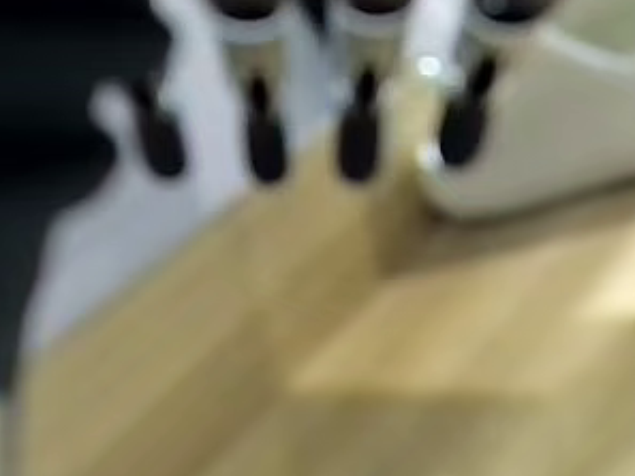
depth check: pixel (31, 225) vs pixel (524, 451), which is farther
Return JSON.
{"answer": "pixel (524, 451)"}

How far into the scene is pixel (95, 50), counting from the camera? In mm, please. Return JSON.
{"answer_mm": 59}

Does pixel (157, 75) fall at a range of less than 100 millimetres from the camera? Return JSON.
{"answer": true}

